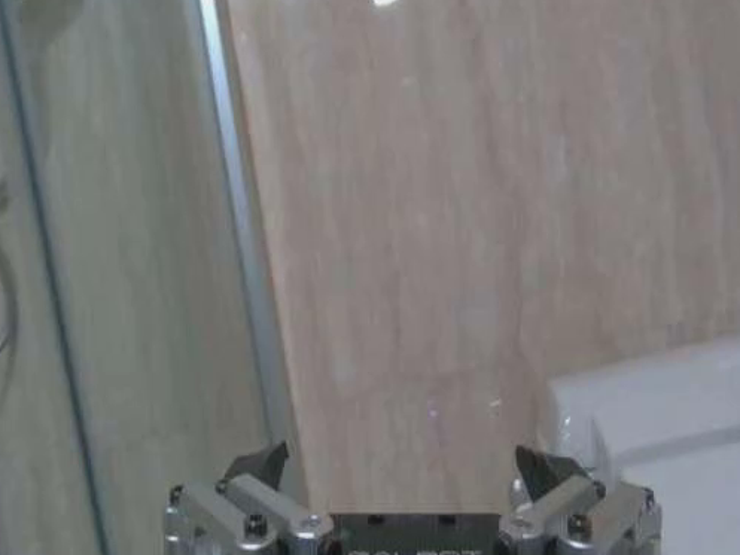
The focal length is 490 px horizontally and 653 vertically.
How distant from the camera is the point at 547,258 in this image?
670 millimetres

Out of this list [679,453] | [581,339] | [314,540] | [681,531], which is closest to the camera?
[314,540]

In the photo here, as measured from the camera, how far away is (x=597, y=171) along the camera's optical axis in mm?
663

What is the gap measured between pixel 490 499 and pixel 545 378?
15.0cm

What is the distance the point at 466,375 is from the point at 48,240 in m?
0.508

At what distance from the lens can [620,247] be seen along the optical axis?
655mm

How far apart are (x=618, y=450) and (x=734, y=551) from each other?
11.6 cm

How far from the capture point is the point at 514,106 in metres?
0.683

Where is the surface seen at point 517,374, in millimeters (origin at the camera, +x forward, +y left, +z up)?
(669, -207, -104)

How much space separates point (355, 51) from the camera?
71.7 centimetres

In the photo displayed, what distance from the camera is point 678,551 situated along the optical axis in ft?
0.983

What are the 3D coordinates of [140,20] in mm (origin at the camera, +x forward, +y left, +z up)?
(709, 329, 276)

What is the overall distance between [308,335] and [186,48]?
36.4cm

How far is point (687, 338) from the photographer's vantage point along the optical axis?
634 mm

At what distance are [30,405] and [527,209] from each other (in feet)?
2.660

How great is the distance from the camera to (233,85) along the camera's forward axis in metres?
0.727

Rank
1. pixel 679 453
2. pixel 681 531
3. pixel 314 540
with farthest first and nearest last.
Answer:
pixel 679 453 → pixel 681 531 → pixel 314 540

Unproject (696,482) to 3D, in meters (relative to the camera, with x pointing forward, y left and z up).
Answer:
(0.335, -0.237, -0.112)

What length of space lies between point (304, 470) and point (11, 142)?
0.490 meters

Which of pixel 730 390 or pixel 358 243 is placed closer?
pixel 730 390

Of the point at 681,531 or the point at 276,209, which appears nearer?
the point at 681,531

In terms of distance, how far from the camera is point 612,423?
43.2 centimetres

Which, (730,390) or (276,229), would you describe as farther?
(276,229)
